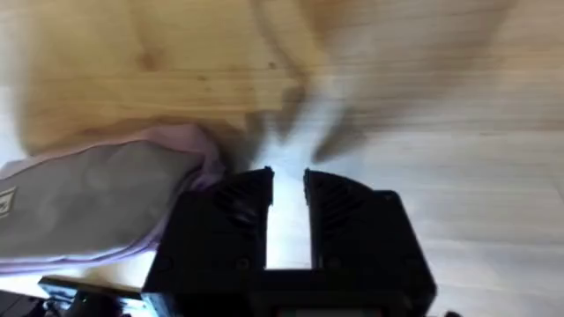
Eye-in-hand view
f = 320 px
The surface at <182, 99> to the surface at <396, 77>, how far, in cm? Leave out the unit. 12.7
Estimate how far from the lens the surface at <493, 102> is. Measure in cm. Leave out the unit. 15.8
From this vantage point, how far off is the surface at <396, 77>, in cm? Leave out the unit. 16.2
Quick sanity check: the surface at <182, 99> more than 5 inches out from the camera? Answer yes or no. Yes.
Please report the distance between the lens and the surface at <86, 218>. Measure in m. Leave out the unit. 0.208
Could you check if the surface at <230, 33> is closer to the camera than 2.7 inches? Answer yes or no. No.
